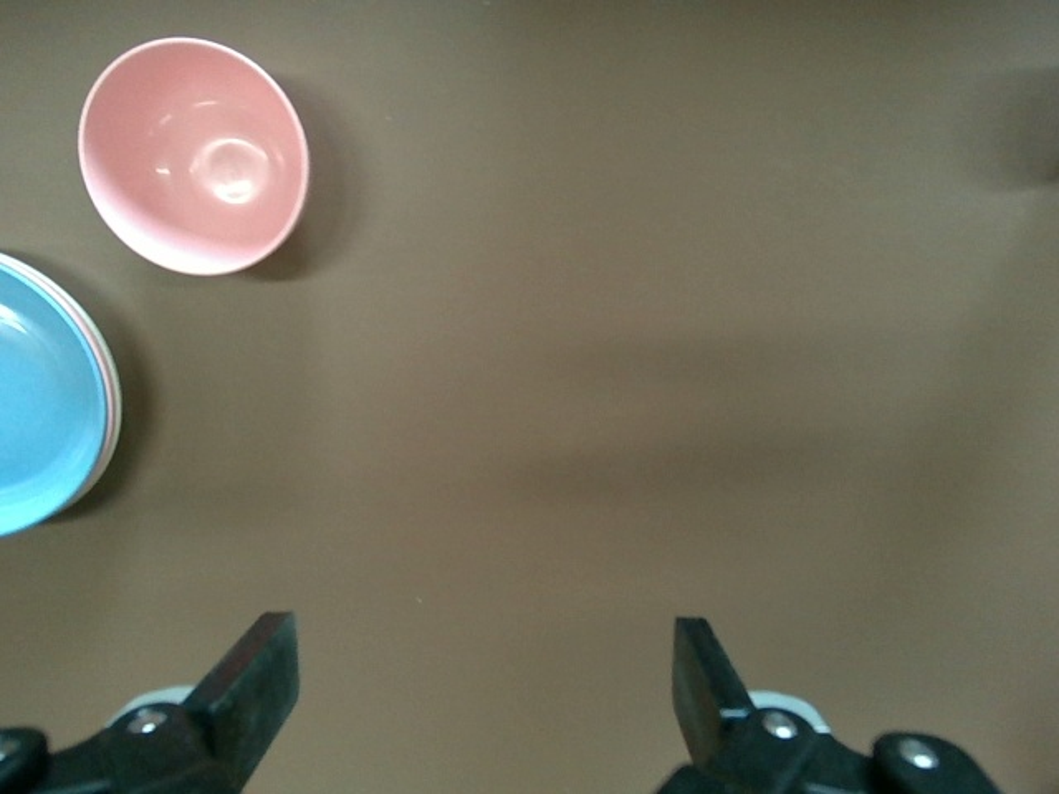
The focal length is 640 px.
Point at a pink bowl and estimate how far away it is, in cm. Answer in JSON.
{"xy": [194, 153], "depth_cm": 42.1}
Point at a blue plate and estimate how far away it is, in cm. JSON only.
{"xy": [35, 416], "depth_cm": 45.7}
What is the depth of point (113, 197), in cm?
39.6
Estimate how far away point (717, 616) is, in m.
0.520
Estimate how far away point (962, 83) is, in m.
0.442
